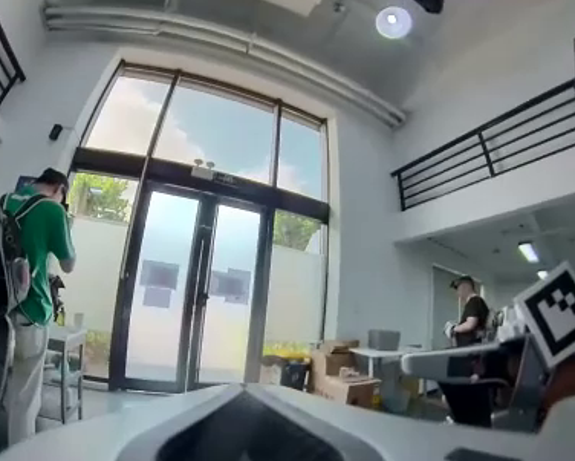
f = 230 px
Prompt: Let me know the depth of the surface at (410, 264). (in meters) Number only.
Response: 3.61

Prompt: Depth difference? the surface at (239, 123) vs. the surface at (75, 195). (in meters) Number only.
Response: 1.25

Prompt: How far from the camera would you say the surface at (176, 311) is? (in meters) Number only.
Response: 2.13

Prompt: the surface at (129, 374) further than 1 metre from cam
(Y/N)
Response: Y.

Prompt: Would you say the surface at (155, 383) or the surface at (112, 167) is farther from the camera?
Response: surface at (112, 167)

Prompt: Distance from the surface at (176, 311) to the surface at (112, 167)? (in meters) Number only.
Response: 1.80

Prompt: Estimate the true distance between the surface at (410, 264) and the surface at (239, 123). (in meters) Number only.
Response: 3.37

